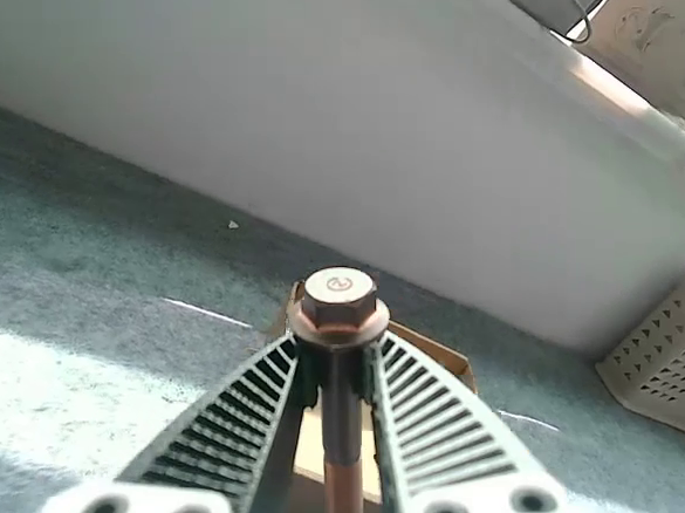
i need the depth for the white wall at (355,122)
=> About 47.2 cm
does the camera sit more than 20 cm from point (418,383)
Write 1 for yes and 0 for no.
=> 0
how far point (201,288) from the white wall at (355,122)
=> About 20.0 cm
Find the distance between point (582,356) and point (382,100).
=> About 44.2 cm
